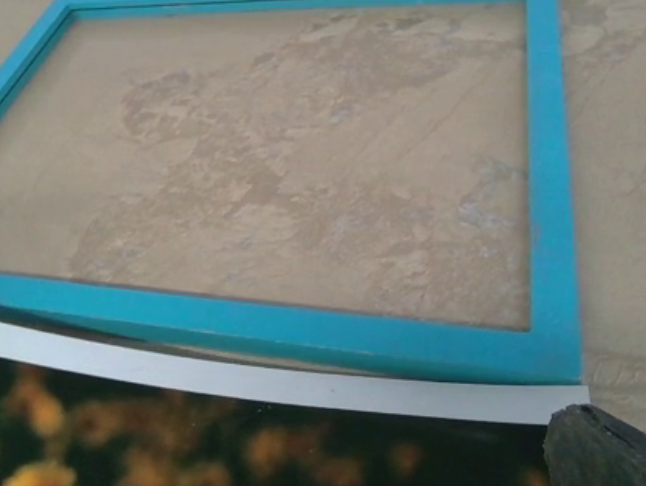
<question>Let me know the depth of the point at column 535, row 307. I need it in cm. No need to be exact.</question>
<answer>roughly 29 cm</answer>
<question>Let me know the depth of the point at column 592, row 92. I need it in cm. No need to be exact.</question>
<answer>roughly 40 cm</answer>
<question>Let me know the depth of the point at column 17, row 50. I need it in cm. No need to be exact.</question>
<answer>roughly 50 cm</answer>
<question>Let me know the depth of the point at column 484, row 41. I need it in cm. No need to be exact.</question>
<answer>roughly 44 cm</answer>
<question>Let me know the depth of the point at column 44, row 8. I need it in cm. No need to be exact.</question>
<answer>roughly 58 cm</answer>
